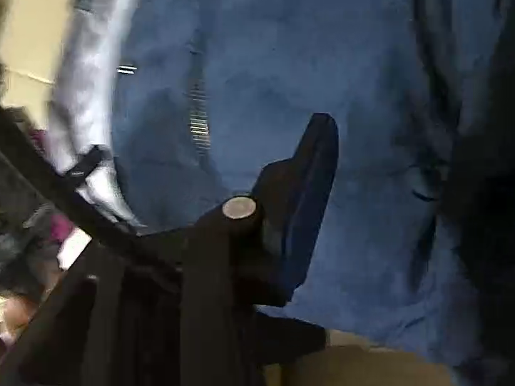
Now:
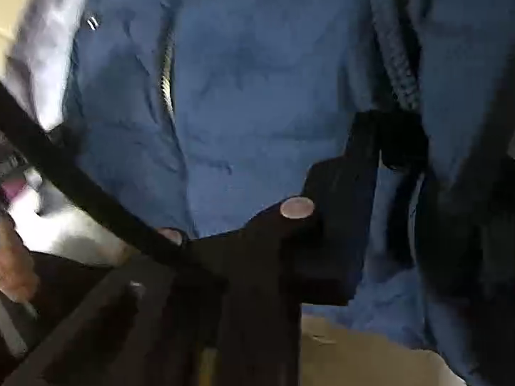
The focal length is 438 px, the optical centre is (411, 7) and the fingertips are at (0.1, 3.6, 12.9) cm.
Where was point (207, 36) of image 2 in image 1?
[235, 78]
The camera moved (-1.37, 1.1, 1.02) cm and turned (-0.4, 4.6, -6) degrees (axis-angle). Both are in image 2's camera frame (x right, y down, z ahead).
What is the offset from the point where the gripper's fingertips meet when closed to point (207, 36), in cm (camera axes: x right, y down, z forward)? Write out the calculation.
Same point in image 1: (235, 78)
Lens distortion: too large to triangulate
Depth by eye ≈ 18.6 cm
Right of the camera ≈ -9.4 cm
Down from the camera ≈ 1.3 cm
Offset = (right, down, depth) - fingertips = (-9.4, 1.3, 18.6) - (0.1, 3.6, 12.9) = (-9.5, -2.3, 5.7) cm
Would the fingertips close on that exact spot? no
